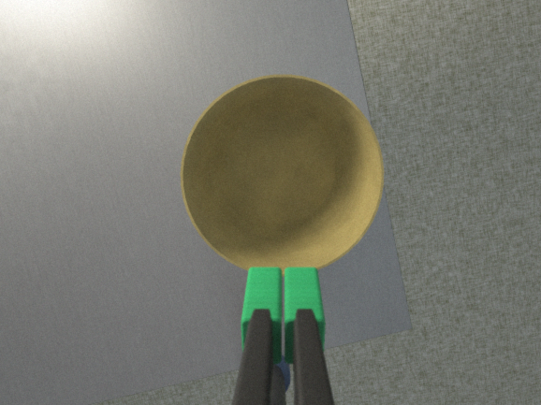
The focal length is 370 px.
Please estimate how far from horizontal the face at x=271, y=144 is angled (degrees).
0
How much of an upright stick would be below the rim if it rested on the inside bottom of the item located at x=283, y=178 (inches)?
6
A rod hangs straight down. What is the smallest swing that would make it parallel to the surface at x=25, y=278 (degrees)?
90
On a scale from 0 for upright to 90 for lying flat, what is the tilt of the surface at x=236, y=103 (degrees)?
11
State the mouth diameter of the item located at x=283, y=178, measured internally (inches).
10
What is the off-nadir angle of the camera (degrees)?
10
